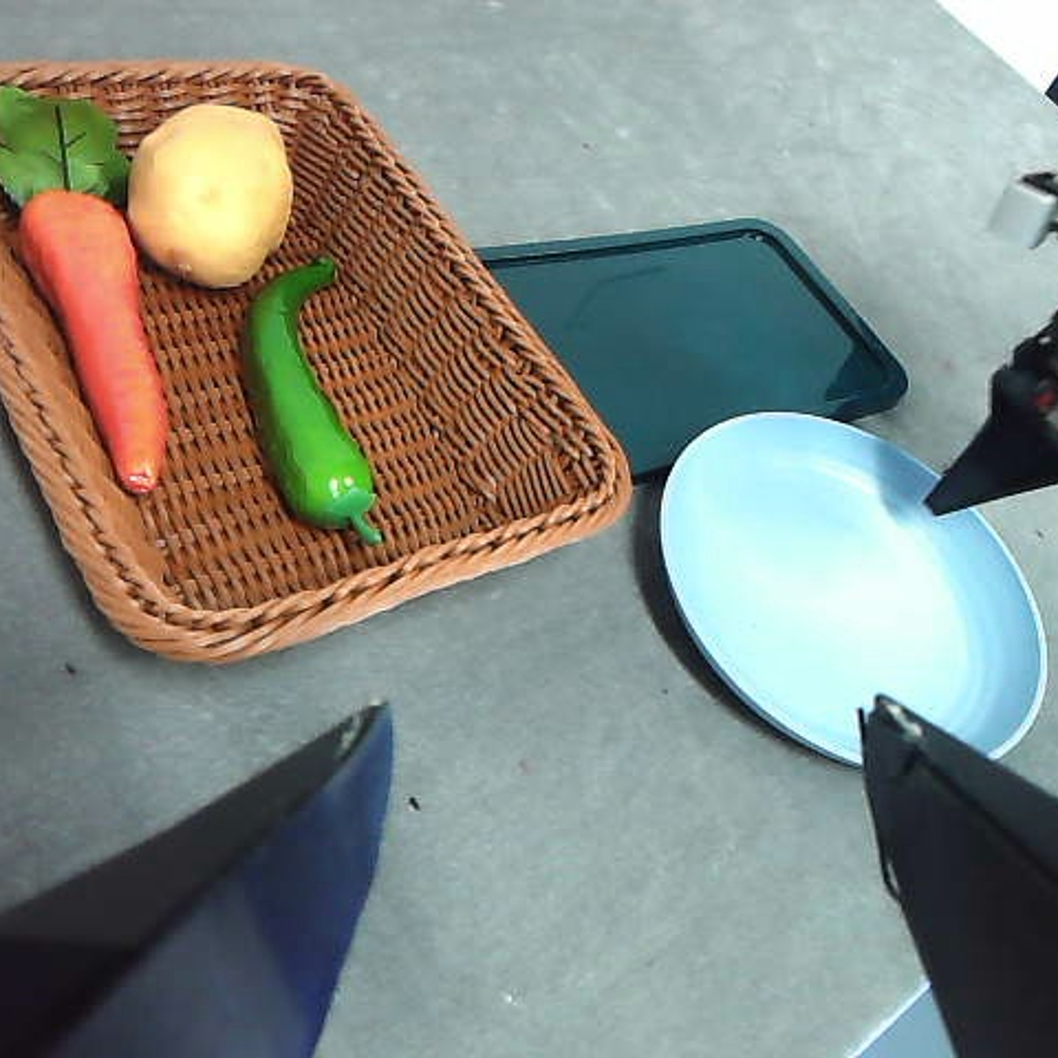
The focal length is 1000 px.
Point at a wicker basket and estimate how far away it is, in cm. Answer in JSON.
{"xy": [486, 501], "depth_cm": 43.1}
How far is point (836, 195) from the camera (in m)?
0.73
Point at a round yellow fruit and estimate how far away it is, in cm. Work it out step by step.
Pixel: (212, 192)
Opposite edges: (195, 283), (224, 107)
Size in the image = √((224 − 195)² + (283 − 107)²) = 178 px
True size ≈ 7.9 cm
Depth = focal length × true size / size in the image = 1000 × 7.9 / 178 = 44.4 cm
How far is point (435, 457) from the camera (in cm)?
43.7
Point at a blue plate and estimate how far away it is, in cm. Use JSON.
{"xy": [792, 662], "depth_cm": 44.8}
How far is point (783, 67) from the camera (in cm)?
83.2
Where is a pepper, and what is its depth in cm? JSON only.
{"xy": [305, 404], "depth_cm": 38.8}
